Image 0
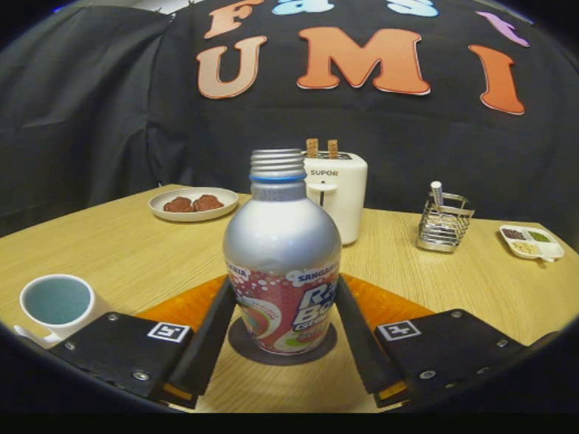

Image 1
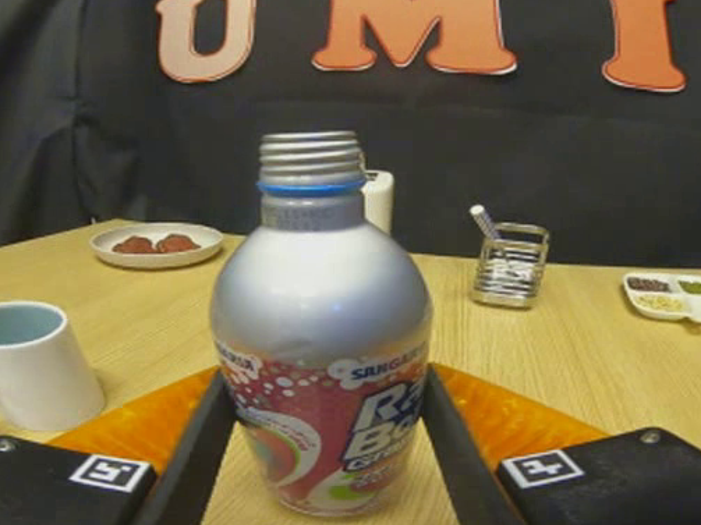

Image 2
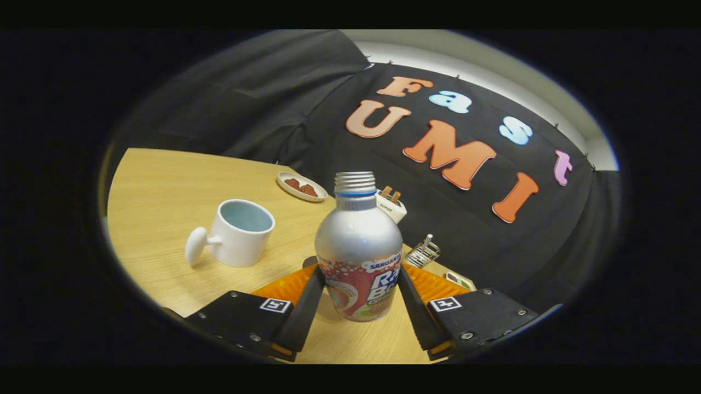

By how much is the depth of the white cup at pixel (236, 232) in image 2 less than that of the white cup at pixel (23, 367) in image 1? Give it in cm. 4.2cm
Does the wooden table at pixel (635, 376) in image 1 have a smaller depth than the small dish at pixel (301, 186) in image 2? yes
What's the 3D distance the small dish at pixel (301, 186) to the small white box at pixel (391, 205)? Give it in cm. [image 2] 38.1cm
